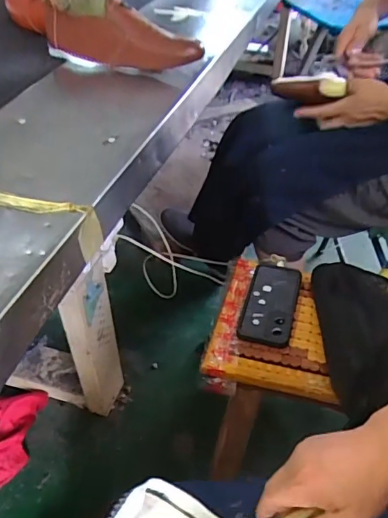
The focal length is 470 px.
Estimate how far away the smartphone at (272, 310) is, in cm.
76.3
